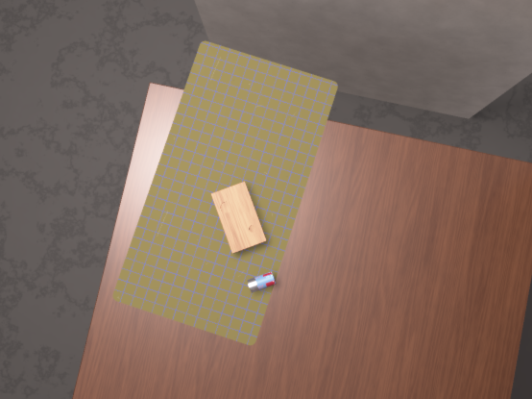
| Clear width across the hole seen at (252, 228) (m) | 0.013 metres |
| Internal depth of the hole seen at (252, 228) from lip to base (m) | 0.006 metres |
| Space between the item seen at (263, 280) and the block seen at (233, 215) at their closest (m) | 0.057 metres |
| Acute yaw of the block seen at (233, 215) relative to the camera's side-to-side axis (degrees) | 70 degrees |
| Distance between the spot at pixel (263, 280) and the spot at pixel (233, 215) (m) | 0.136 metres |
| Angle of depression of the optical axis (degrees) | 84 degrees |
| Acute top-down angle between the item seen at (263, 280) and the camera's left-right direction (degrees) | 19 degrees |
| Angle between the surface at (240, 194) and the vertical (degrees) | 90 degrees |
